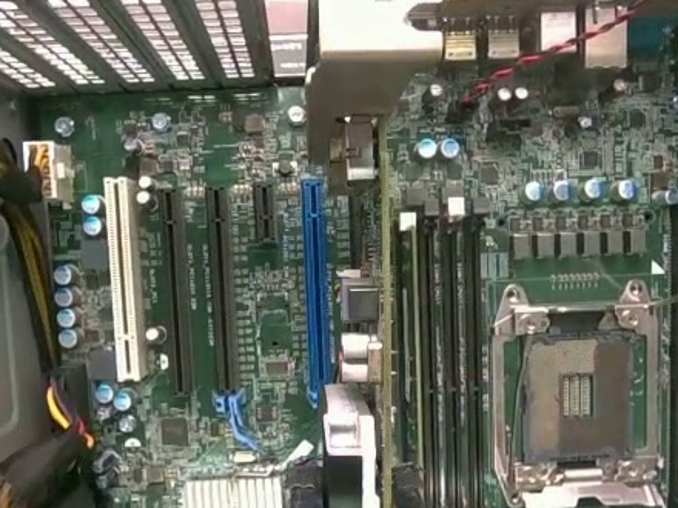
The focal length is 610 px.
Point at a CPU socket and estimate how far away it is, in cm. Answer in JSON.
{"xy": [577, 417], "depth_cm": 27.2}
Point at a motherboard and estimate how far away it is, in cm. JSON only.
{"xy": [584, 196], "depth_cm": 26.1}
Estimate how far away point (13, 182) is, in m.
0.200
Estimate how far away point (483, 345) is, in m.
0.269
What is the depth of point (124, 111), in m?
0.259
